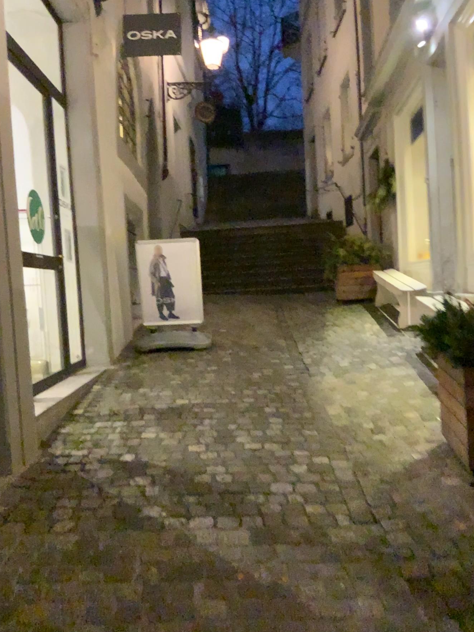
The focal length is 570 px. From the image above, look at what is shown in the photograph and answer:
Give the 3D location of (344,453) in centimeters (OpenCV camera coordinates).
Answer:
(58, 75, 308)

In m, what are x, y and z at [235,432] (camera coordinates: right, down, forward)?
(-0.01, 0.71, 3.45)

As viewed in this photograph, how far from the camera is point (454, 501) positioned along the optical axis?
2.47 metres

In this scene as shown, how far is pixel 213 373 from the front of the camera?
483 centimetres

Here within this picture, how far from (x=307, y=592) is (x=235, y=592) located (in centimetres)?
24

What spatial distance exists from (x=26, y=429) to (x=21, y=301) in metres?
0.68

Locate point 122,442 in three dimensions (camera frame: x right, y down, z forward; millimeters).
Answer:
(-663, 738, 3316)

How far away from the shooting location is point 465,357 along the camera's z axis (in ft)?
8.25

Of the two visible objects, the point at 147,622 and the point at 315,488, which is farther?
the point at 315,488

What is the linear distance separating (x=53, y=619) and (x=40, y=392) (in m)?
2.23

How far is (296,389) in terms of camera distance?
4297 millimetres

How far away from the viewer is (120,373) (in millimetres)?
4869

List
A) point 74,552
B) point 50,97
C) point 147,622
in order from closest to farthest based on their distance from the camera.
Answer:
1. point 147,622
2. point 74,552
3. point 50,97

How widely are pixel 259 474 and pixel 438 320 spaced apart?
1.16 m

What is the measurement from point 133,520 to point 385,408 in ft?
6.28

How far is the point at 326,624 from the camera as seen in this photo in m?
1.78

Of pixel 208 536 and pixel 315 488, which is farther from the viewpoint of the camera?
pixel 315 488

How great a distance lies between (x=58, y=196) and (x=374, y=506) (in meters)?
3.53

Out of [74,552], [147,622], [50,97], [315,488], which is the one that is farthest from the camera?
[50,97]

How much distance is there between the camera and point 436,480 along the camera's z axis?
2661 millimetres

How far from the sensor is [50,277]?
14.7ft

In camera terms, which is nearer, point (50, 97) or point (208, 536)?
point (208, 536)

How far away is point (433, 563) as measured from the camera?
207 centimetres
